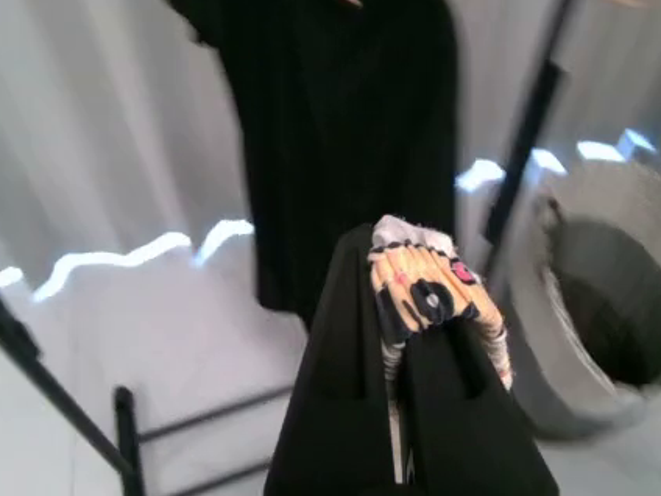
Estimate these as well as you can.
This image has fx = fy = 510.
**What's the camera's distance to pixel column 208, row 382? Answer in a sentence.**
I'd estimate 44.6 inches.

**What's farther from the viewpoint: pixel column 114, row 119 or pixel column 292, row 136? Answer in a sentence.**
Pixel column 114, row 119 sits farther back.

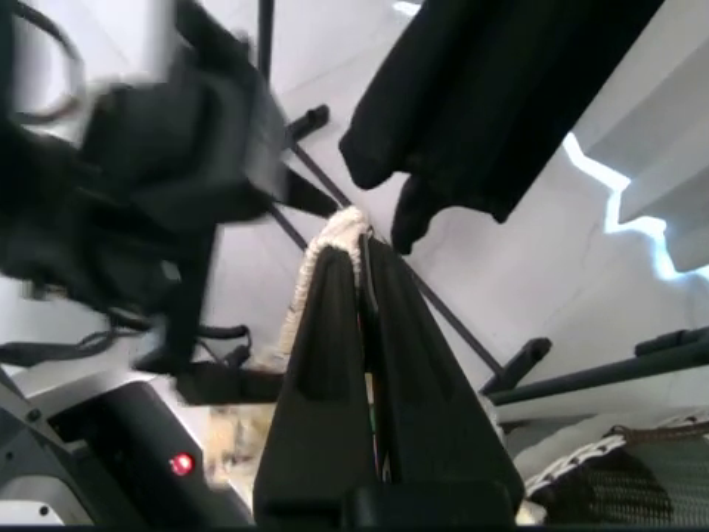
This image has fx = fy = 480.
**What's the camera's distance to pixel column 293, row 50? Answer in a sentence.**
I'd estimate 47.3 inches.

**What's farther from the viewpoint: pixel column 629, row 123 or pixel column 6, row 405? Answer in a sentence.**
Pixel column 629, row 123 sits farther back.

